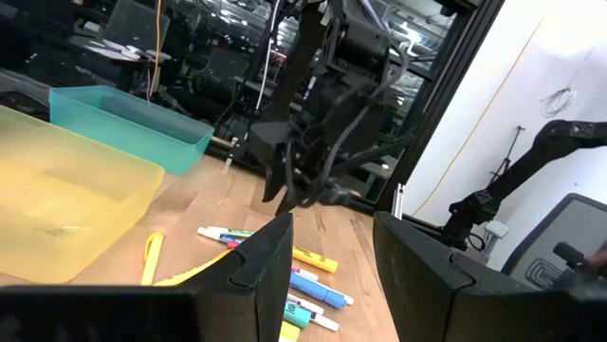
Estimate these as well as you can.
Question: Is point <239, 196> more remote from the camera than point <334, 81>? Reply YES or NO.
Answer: YES

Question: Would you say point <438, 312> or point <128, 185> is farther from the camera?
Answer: Point <128, 185>

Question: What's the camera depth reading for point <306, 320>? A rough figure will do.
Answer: 0.34 m

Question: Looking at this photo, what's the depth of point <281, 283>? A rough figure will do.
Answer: 0.08 m

